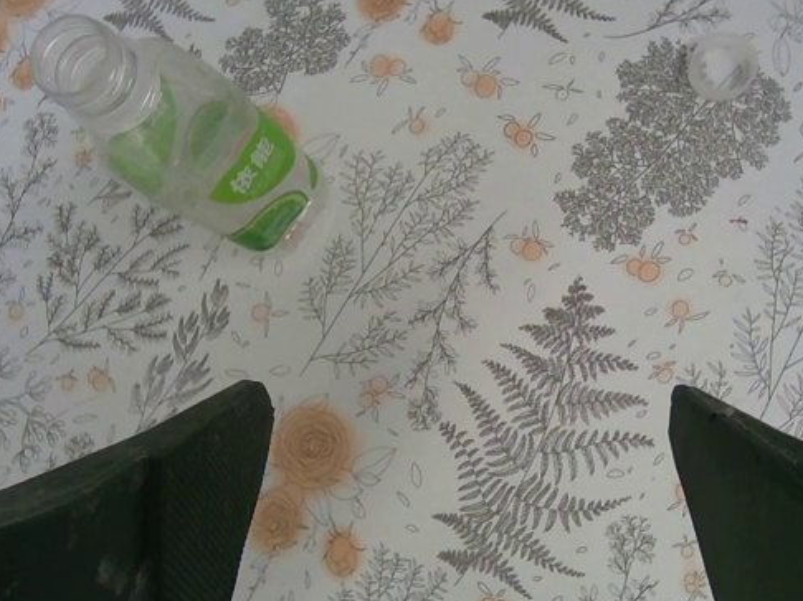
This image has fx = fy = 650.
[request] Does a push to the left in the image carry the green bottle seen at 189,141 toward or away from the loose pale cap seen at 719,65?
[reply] away from
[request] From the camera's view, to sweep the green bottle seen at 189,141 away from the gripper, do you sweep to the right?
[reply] no
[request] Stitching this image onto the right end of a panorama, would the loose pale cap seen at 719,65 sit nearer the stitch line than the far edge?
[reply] no
